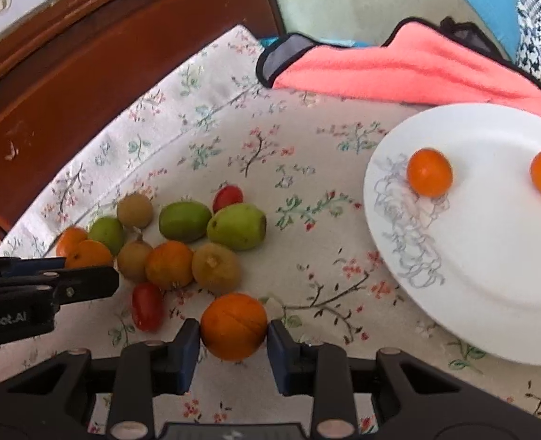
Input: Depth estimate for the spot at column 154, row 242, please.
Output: It's 0.245 meters away.
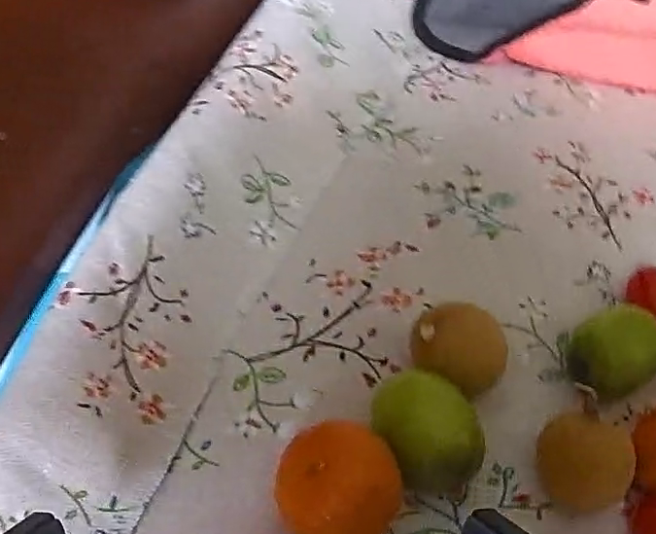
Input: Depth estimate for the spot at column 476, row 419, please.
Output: It's 0.196 meters away.
